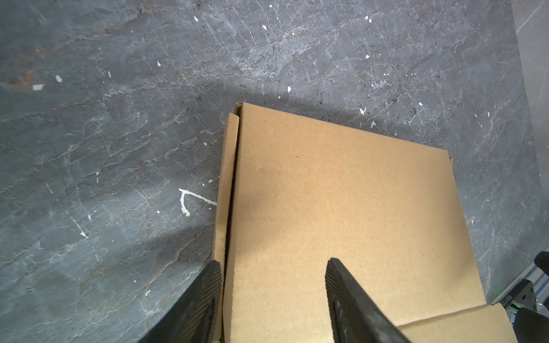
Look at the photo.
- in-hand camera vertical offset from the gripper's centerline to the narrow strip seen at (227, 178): Up 0.6 in
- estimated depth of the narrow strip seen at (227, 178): 5.5 in
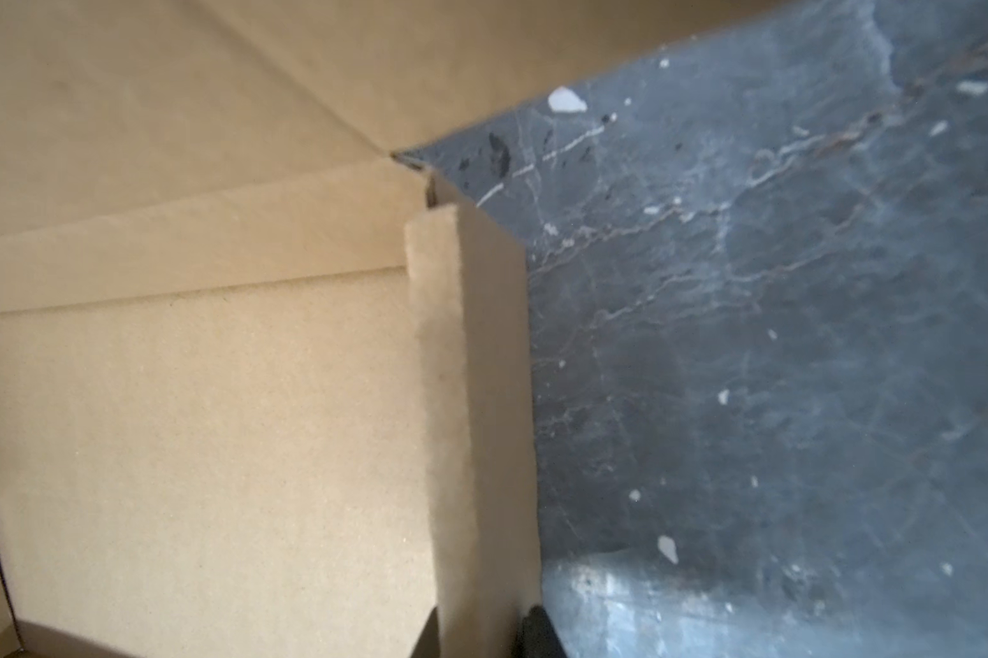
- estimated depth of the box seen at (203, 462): 6.0 in
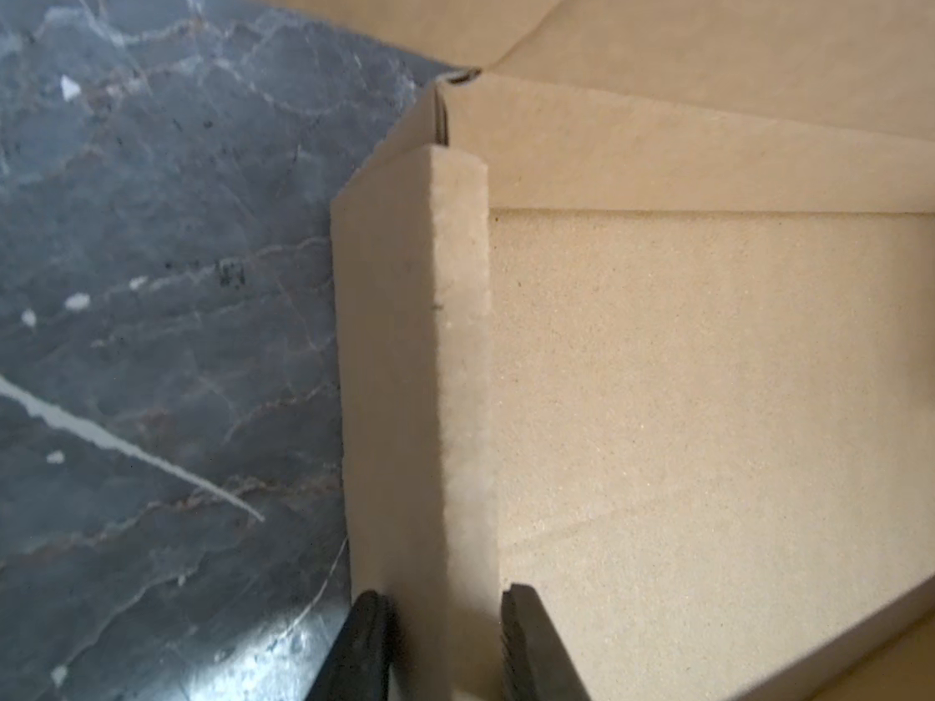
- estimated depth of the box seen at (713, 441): 6.6 in
